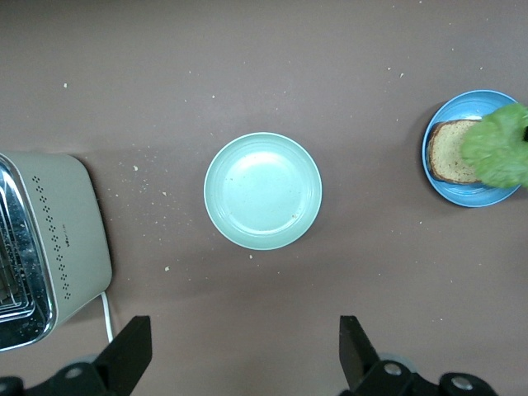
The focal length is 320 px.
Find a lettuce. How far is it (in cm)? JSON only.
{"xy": [493, 148], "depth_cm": 51.7}
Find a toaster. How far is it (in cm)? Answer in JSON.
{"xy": [55, 267], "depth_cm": 40.5}
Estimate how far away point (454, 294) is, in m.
0.592
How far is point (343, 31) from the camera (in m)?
0.537
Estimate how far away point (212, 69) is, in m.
0.536
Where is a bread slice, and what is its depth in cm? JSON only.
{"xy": [448, 167], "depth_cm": 54.3}
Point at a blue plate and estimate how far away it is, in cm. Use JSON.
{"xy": [262, 187], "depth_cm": 55.5}
